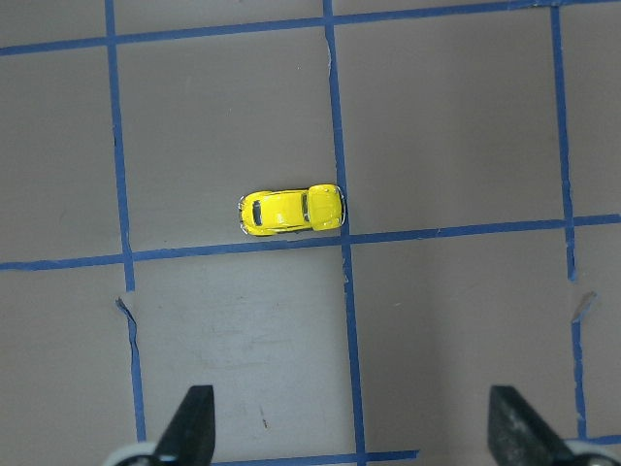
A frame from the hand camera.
Input: how much do we shift the wrist sideways to center the fingers on the yellow beetle car
Output: 6.0 centimeters to the left
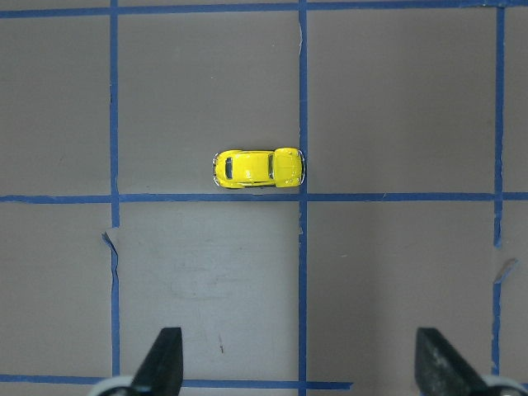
Input: how much do we shift the wrist sideways to center the fingers on the yellow beetle car
Output: 4.9 centimeters to the left
